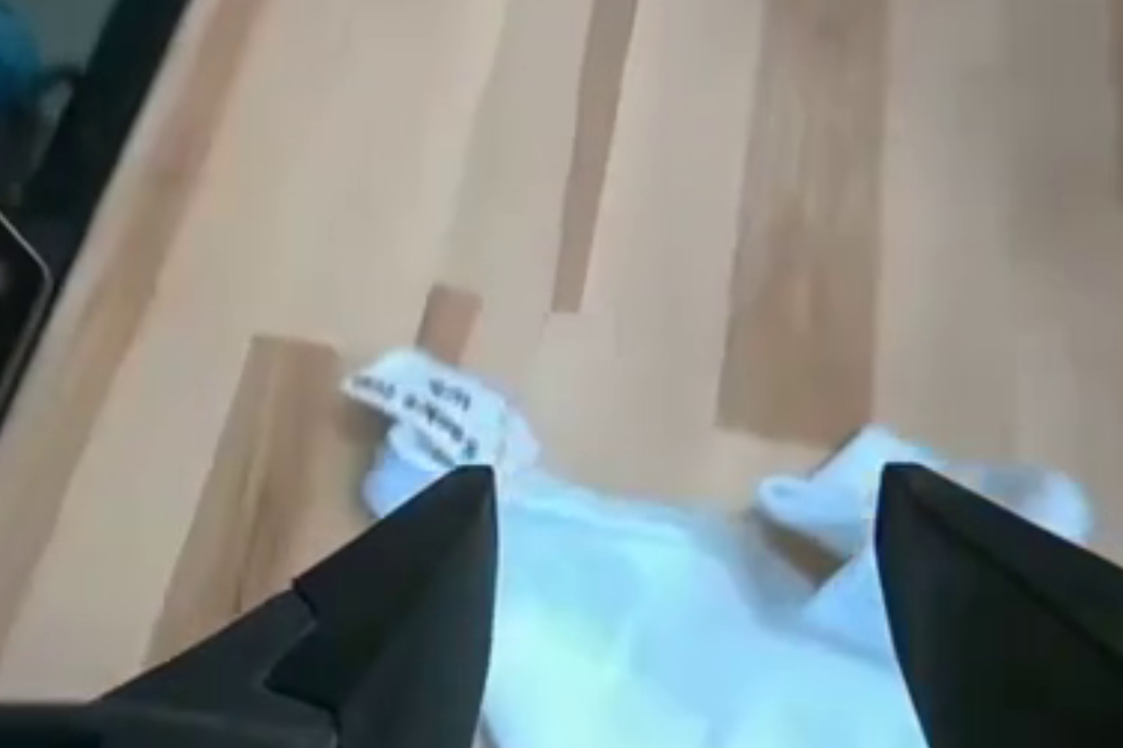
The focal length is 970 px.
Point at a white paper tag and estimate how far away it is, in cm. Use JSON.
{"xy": [445, 409], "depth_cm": 24.6}
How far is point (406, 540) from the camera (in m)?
0.08
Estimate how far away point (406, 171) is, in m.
0.29
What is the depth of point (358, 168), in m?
0.29
